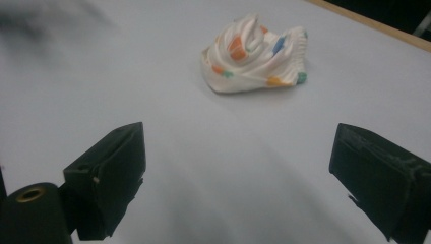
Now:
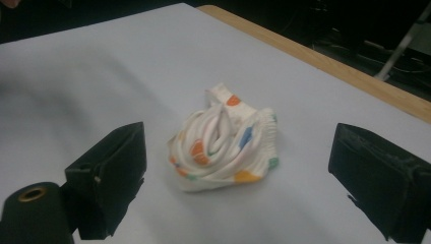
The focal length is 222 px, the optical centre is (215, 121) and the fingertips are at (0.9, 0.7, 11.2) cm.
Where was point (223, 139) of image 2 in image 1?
[258, 41]
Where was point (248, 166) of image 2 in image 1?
[279, 74]
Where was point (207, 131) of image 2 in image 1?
[245, 29]
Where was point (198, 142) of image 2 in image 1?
[237, 37]
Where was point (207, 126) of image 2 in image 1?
[245, 26]
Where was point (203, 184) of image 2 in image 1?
[238, 80]
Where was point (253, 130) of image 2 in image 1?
[285, 41]
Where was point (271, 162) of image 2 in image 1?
[300, 75]
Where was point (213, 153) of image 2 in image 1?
[250, 49]
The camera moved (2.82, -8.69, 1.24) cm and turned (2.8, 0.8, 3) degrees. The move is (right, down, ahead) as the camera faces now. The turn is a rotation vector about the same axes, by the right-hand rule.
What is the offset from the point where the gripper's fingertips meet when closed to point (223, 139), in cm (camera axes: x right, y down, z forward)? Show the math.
Same point in image 1: (258, 41)
Lens distortion: small
With the camera's turn undone = (258, 41) rotated by (-2.8, -0.8, -3) degrees = (250, 51)
Parallax in y = 51 - 139 = -88 px
Pixels from centre = 51 - 121 = -70 px
Depth = (focal length × move down - pixels from centre × move ahead) / parallax = (222 × (-8.69) - (-70) × 1.24) / (-88) = (-1929.18 - (-86.8)) / (-88) = -1842.38 / (-88) = 20.9 cm
Right of the camera = (x - centre x) × depth / focal length = (223 - 215) × 20.9 / 222 = 0.8 cm
Down from the camera = (y - centre y) × depth / focal length = (139 - 121) × 20.9 / 222 = 1.7 cm
From the fingertips = (right, down, depth) - fingertips = (0.8, 1.7, 20.9) - (0.9, 0.7, 11.2) = (-0.1, 1.0, 9.7) cm
Would closing now pinch that exact spot? no
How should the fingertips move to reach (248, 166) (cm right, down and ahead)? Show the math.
Same point in image 1: (279, 74)
Lens distortion: small
With the camera's turn undone = (279, 74) rotated by (-2.8, -0.8, -3) degrees = (273, 82)
Parallax in y = 82 - 166 = -84 px
Pixels from centre = 82 - 121 = -39 px
Depth = (focal length × move down - pixels from centre × move ahead) / parallax = (222 × (-8.69) - (-39) × 1.24) / (-84) = (-1929.18 - (-48.36)) / (-84) = -1880.82 / (-84) = 22.4 cm
Right of the camera = (x - centre x) × depth / focal length = (248 - 215) × 22.4 / 222 = 3.3 cm
Down from the camera = (y - centre y) × depth / focal length = (166 - 121) × 22.4 / 222 = 4.5 cm
From the fingertips = (right, down, depth) - fingertips = (3.3, 4.5, 22.4) - (0.9, 0.7, 11.2) = (2.4, 3.8, 11.2) cm
Would closing now pinch that exact spot? no
